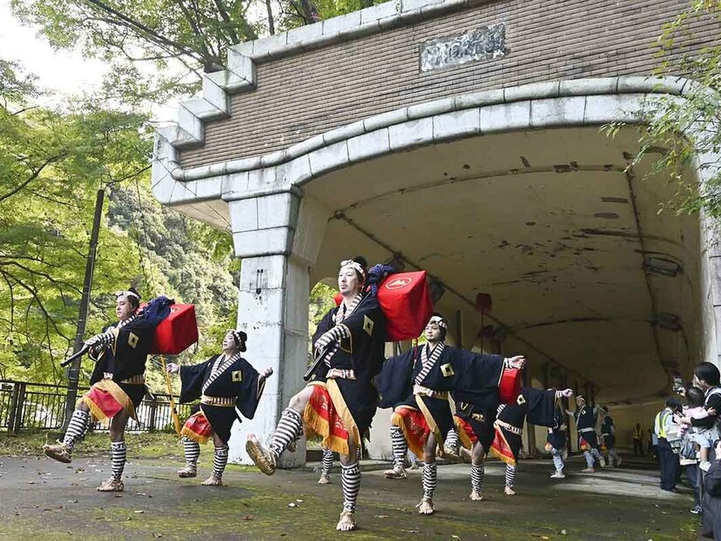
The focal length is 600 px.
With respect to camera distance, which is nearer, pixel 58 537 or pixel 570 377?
pixel 58 537

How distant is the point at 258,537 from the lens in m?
3.81

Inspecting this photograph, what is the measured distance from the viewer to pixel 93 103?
39.6 feet

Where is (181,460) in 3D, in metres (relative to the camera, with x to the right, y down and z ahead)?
(-3.07, 3.26, 10.33)

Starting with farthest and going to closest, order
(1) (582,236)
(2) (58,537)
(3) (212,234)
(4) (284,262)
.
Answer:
(3) (212,234), (1) (582,236), (4) (284,262), (2) (58,537)

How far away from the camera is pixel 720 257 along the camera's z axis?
6.54 m

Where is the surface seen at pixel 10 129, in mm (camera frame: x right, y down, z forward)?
(-6721, -2702, 11526)

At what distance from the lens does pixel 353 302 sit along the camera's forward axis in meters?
4.75

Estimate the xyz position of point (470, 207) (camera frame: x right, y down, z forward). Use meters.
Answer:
(1.97, -1.12, 10.86)

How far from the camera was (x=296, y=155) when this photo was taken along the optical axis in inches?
367

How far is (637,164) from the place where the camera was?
8.51m

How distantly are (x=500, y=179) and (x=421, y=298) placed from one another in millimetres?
5579

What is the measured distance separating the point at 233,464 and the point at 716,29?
841 cm

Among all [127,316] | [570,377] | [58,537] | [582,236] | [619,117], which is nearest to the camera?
[58,537]

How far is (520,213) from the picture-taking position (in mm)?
10955

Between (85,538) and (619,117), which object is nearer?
(85,538)

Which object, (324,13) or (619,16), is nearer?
(619,16)

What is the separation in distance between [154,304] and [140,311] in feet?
0.51

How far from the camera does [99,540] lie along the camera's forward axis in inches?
137

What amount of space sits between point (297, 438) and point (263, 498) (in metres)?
1.81

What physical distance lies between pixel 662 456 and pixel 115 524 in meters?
8.77

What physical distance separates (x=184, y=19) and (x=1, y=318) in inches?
316

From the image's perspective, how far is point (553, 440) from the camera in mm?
11897
